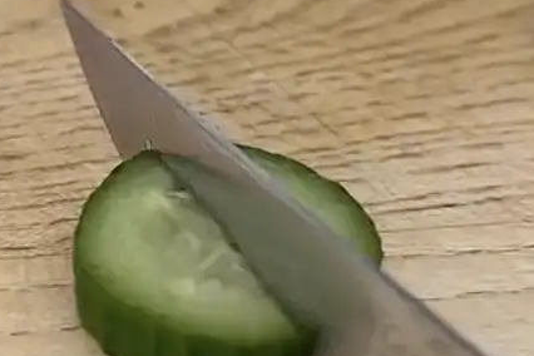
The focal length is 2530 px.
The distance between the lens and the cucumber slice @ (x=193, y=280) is 33 centimeters.
